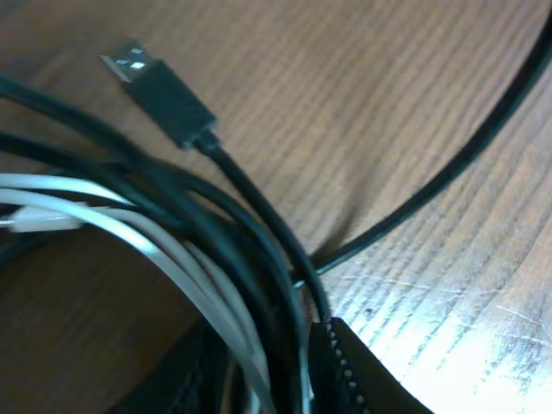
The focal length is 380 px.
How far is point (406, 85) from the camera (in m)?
0.14
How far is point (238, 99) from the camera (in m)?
0.13
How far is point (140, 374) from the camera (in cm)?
11.4
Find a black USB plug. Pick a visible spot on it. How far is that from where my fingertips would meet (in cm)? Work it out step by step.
Where the fingertips would meet: pixel (267, 339), depth ~ 9.5 cm
Black USB plug: pixel (159, 92), depth ~ 12.2 cm
Ahead = object depth - fingertip depth = 12.2 - 9.5 = 2.7 cm
Right of the fingertips ~ -3.6 cm
Down from the fingertips ~ -7.1 cm
Straight-line distance = sqrt(ahead**2 + right**2 + down**2) = sqrt(2.7**2 + (-3.6)**2 + (-7.1)**2) = 8.4 cm
